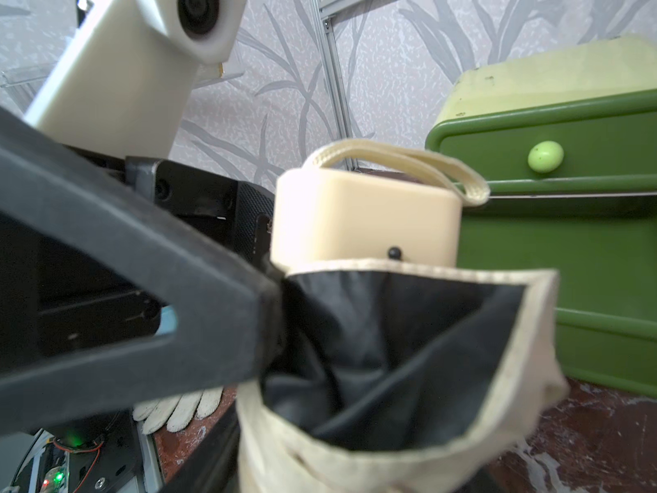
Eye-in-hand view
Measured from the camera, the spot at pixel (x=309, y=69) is 0.765 metres away.
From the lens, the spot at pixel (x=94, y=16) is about 0.084 metres away.
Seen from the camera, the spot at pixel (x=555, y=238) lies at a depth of 0.296 metres.
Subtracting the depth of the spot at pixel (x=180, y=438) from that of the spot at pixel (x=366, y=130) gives 0.499 metres.
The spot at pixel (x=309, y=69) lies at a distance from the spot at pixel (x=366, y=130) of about 0.220 metres.
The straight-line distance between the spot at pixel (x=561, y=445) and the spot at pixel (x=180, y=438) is 0.388 metres.
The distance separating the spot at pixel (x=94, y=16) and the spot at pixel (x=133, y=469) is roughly 0.395 metres.
